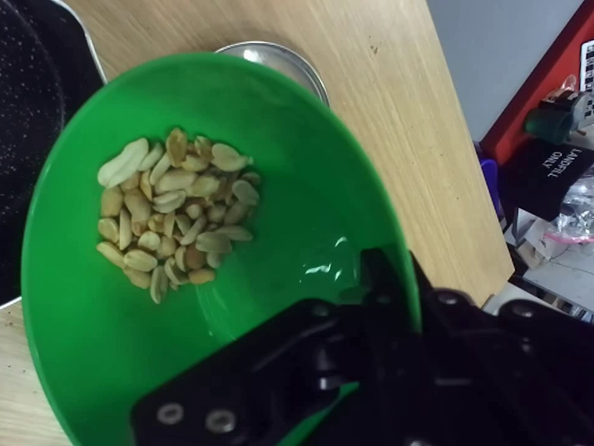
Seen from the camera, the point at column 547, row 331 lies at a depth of 11.1 centimeters.
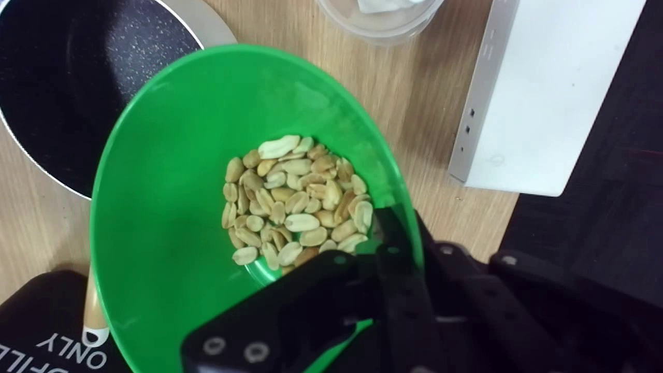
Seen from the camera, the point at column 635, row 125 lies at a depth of 112.3 centimeters.
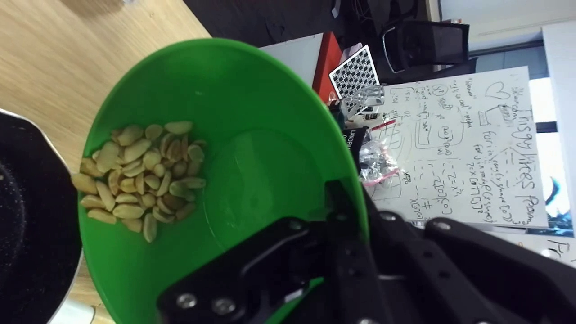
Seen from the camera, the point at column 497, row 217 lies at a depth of 125.8 centimeters.
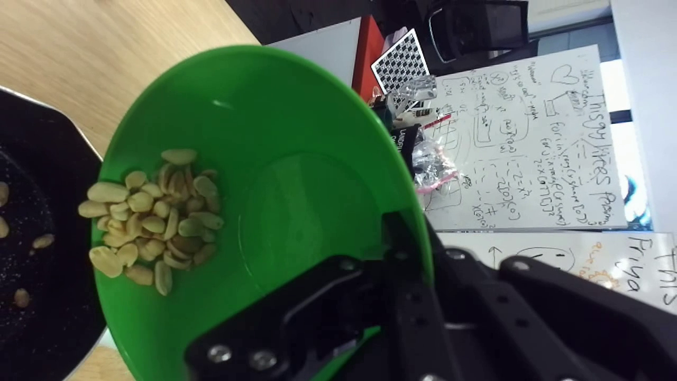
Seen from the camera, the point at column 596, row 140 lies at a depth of 138.9 centimeters.
